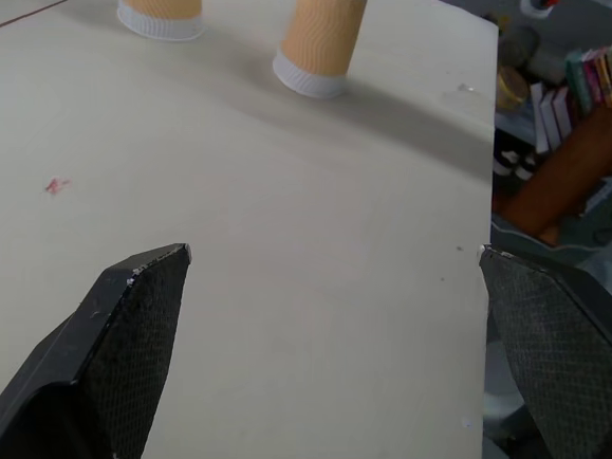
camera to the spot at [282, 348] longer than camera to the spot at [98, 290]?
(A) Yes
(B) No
(A)

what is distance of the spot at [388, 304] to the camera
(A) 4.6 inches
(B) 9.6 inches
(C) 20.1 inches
(B)

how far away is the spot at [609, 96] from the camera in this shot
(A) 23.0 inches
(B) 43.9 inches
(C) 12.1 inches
(B)

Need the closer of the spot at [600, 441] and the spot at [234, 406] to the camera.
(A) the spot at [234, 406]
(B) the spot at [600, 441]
(B)

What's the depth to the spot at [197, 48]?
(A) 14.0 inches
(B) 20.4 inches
(A)

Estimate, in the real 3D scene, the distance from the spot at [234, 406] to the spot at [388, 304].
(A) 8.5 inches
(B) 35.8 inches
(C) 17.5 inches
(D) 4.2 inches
(D)

